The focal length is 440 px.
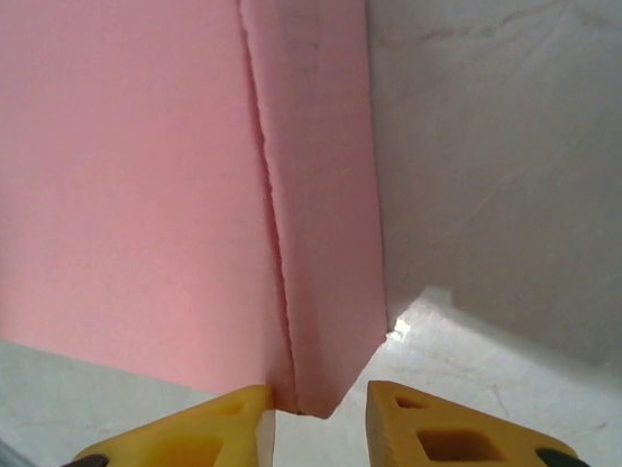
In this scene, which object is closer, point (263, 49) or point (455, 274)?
point (263, 49)

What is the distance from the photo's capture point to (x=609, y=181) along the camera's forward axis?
0.087m

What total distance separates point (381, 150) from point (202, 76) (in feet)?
0.155

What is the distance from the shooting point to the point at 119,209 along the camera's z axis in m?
0.102

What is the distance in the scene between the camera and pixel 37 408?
9.72 inches

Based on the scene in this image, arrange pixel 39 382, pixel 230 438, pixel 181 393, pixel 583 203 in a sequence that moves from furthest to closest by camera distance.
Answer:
pixel 39 382, pixel 181 393, pixel 583 203, pixel 230 438

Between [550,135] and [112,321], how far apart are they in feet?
0.370

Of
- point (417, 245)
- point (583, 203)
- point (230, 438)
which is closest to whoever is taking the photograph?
point (230, 438)

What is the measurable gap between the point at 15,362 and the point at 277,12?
0.259 meters

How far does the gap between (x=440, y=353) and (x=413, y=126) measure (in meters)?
0.058

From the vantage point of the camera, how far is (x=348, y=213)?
98mm

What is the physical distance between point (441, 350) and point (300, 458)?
0.234ft

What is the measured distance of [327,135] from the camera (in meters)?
0.089

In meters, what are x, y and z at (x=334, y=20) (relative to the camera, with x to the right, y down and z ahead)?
(0.005, -0.043, 0.089)

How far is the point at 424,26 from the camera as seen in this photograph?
9.6 cm

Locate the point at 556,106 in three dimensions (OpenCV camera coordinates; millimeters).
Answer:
(49, -26, 88)

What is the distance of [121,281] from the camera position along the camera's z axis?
0.356 feet

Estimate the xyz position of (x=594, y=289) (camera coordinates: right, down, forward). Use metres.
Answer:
(0.061, 0.012, 0.093)

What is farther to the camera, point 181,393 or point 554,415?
point 181,393

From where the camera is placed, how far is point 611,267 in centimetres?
9.0

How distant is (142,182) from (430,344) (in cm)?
8.1

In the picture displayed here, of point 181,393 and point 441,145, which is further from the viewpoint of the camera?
point 181,393

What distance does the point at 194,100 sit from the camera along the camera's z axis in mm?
82
